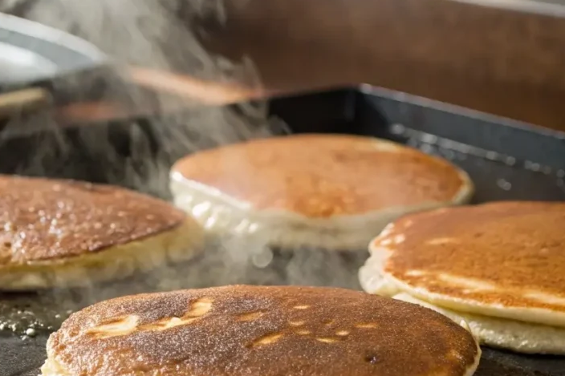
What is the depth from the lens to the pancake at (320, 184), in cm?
59.6
